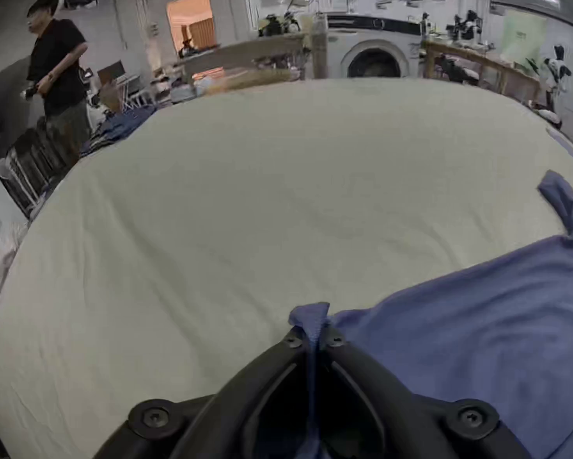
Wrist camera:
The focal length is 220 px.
Out of the surface at (281, 140) and the surface at (128, 126), which is closer in?
the surface at (281, 140)
camera to the surface at (123, 305) distance pls
No need to be exact.
19 centimeters
Depth of the surface at (126, 118) from the viewer? No need to be exact.
61 centimeters
